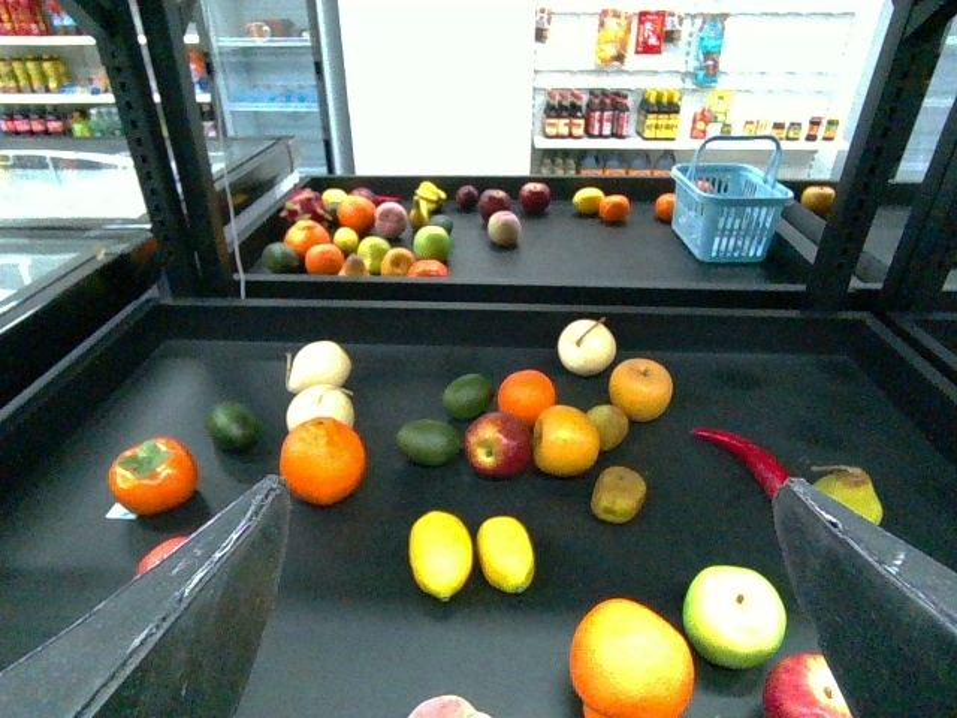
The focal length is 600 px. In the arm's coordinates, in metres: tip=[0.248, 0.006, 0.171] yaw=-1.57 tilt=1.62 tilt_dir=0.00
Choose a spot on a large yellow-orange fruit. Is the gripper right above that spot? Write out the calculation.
Large yellow-orange fruit: pixel (631, 658)
Going straight down, the gripper lands: below the picture
Offset right in the picture ≈ 0.097 m
Offset up in the picture ≈ 0.214 m
Picture right, in the arm's axes = (cos(yaw), sin(yaw)) = (cos(-1.57), sin(-1.57)) = (0.001, -1.000)
Picture up, in the arm's axes = (-sin(yaw), cos(yaw)) = (1.000, 0.001)
Move = offset right × picture right + offset up × picture up = 0.097 × (0.001, -1.000) + 0.214 × (1.000, 0.001) = (0.214, -0.097) m
Goal = tip + move = (0.248, 0.006) + (0.214, -0.097) = (0.462, -0.091) m
Length of the move = √(0.214² + (-0.097)²) = 0.235 m
Lined up (within 0.02 m)? 0.235 ≥ 0.02, so no
